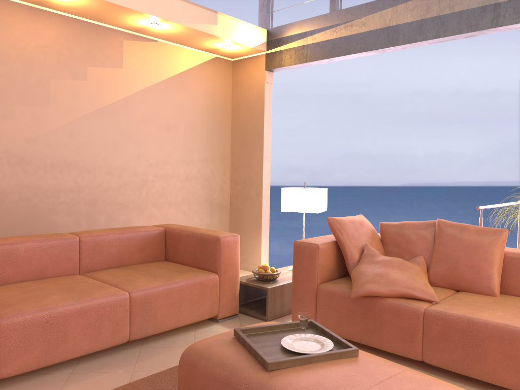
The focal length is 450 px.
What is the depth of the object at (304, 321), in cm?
225.3
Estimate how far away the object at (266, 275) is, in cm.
370.6
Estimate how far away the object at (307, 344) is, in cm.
206.0
